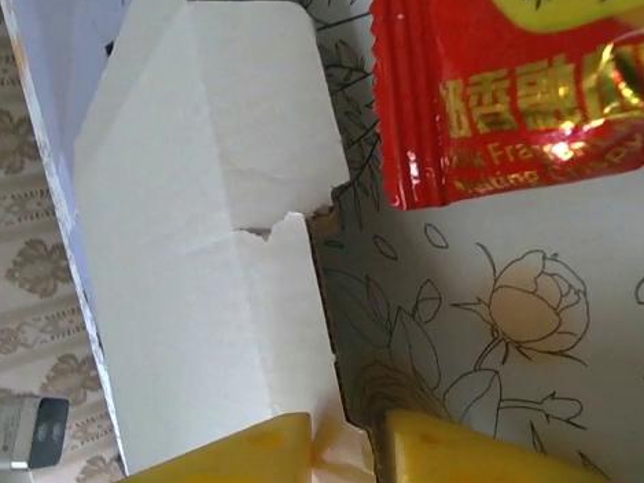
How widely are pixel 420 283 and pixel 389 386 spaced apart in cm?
3.2

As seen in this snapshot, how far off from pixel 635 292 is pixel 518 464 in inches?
1.08

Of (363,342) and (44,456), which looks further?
(44,456)

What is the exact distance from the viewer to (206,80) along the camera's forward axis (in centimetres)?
10.0

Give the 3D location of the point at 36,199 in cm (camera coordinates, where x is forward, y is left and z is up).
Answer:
(59.4, 31.2, 4.6)

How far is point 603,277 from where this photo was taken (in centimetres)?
7.2

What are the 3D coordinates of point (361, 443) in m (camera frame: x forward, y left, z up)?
(0.091, -0.007, -0.034)

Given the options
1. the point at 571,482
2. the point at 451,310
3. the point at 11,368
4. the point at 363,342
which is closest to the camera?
the point at 571,482

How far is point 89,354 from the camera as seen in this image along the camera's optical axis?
65.1 centimetres

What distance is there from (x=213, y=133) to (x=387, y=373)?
0.214 ft

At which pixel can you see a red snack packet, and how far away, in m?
(559, 41), 0.052 m

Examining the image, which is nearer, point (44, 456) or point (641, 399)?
point (641, 399)

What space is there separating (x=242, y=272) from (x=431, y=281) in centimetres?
3.6

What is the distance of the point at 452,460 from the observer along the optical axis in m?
0.071

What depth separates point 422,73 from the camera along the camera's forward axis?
0.073 metres

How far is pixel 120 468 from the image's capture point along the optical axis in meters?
0.694

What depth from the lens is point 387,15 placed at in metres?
0.077

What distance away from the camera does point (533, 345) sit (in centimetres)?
8.5
